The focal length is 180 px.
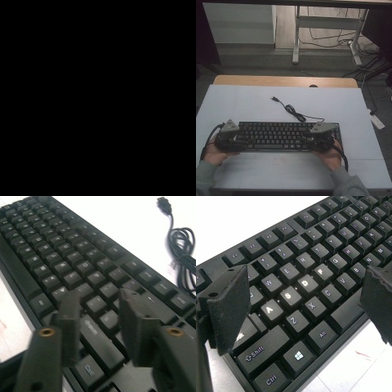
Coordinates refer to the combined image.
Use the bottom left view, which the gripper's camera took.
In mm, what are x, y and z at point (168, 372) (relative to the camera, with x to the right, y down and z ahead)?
(25, 28, 65)

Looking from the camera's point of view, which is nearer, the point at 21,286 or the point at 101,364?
the point at 101,364

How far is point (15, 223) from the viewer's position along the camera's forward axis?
0.232m

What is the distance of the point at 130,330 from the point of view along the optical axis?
8.3 cm

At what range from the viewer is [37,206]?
25.9cm

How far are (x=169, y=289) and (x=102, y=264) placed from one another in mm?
68

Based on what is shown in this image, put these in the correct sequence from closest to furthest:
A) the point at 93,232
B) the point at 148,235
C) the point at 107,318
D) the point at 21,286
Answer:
the point at 107,318 → the point at 21,286 → the point at 93,232 → the point at 148,235

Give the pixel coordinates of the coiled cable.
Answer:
(189, 265)

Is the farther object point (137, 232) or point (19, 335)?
point (137, 232)

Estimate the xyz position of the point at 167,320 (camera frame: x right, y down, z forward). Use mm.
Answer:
(56, 21, 147)

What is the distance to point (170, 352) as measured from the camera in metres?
0.061

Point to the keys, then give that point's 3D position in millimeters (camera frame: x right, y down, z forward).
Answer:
(53, 257), at (-49, -40, 190)

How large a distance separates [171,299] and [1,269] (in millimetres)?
176

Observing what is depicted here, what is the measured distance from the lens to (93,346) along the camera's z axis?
0.439 ft

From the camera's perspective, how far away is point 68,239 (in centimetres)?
20.9

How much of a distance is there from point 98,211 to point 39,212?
0.096m

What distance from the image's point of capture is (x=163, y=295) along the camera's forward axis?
16.3 cm

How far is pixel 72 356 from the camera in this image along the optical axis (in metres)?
0.076

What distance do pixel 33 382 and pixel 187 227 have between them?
0.965ft
